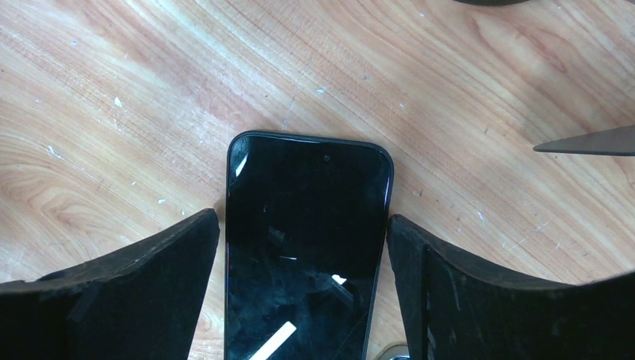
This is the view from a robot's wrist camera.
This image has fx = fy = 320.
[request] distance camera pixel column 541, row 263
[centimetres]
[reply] Around 15.6 centimetres.
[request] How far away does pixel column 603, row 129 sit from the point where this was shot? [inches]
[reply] Around 5.5 inches.
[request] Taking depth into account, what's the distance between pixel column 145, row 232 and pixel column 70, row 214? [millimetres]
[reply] Around 37 millimetres.
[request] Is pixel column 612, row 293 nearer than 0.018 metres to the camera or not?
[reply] No.
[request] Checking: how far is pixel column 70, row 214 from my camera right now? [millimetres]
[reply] Around 153 millimetres.
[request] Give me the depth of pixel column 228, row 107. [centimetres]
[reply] Around 13.9 centimetres.
